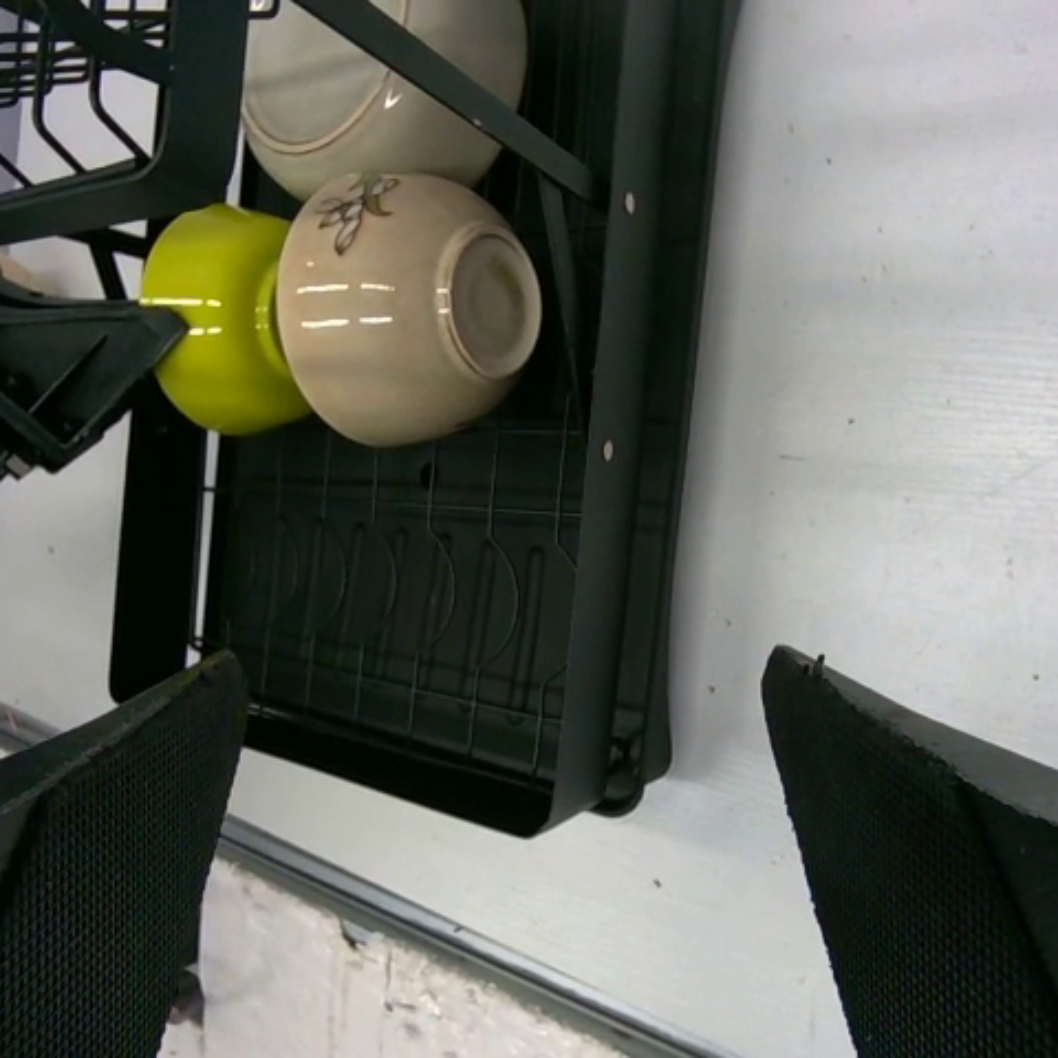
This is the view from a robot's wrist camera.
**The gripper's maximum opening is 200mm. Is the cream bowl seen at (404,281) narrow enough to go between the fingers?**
Yep

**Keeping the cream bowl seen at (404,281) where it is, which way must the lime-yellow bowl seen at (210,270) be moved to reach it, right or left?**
Right

